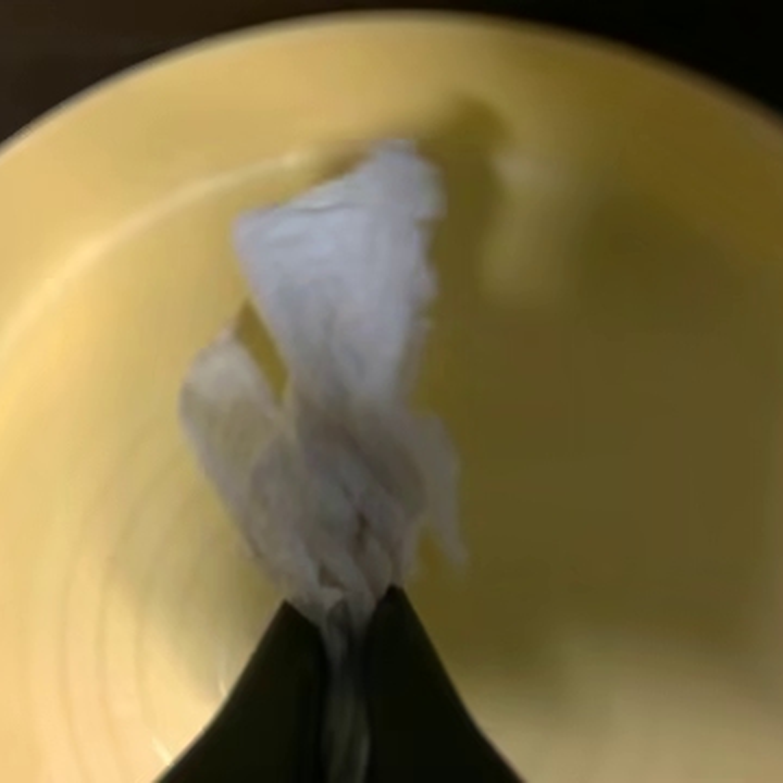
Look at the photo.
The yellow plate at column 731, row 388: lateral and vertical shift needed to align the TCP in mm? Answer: Right 62 mm, up 26 mm.
